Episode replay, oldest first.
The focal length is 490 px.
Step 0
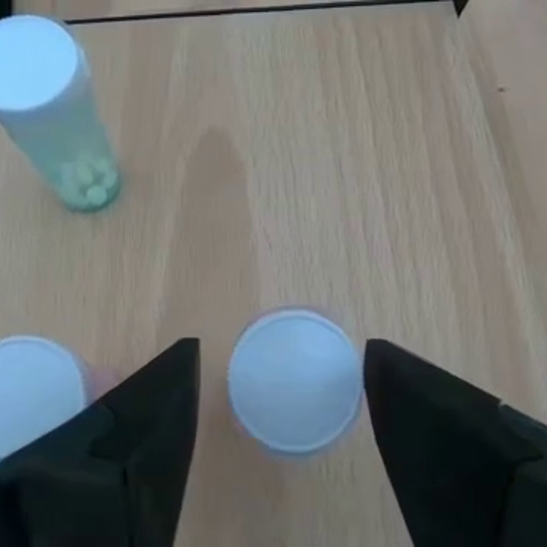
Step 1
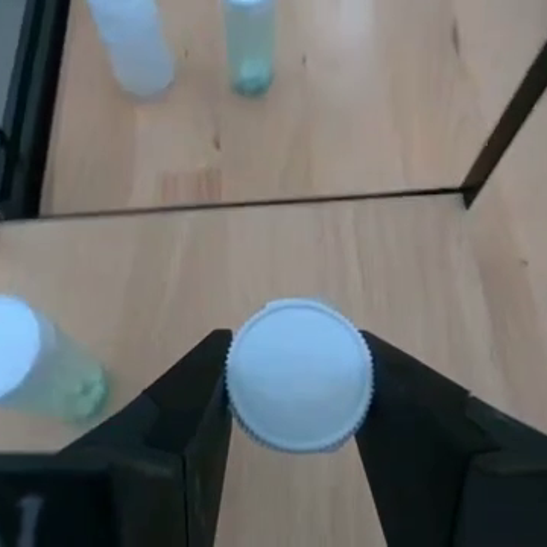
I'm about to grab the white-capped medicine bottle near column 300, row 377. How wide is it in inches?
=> approx. 1 inch
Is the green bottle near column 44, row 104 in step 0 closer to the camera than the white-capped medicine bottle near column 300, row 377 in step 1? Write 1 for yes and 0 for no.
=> 0
